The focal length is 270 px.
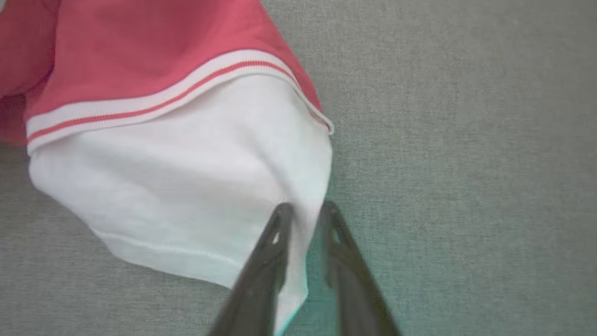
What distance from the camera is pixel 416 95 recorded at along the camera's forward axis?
0.565ft

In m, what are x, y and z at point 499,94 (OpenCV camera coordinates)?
(0.131, -0.049, 0.176)

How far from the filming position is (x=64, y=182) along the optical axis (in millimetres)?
122

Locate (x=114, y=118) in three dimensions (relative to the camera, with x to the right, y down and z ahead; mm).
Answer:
(-85, -23, 126)

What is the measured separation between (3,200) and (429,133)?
25.2cm

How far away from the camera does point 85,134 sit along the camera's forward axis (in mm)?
122

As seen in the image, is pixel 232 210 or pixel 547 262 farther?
pixel 547 262

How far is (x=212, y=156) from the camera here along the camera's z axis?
0.114m

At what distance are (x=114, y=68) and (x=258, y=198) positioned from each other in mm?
97

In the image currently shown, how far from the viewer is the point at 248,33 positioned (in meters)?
0.137

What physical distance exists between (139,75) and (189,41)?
0.031m

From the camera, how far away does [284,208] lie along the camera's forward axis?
0.330 feet

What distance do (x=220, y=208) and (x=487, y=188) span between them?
5.89 inches

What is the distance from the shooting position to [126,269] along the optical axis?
13.8 centimetres

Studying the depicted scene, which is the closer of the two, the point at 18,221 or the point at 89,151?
the point at 89,151

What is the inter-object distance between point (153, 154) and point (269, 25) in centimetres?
8.8

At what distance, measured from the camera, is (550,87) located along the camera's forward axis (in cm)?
18.1

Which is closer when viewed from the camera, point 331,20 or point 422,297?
point 422,297

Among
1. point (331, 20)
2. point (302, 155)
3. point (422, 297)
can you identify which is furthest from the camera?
point (331, 20)

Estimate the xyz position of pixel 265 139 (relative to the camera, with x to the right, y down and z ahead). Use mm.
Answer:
(-13, -11, 111)

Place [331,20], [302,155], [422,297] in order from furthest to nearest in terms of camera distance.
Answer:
[331,20] → [422,297] → [302,155]

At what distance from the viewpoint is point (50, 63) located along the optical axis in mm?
136

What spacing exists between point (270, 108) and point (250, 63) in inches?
1.02
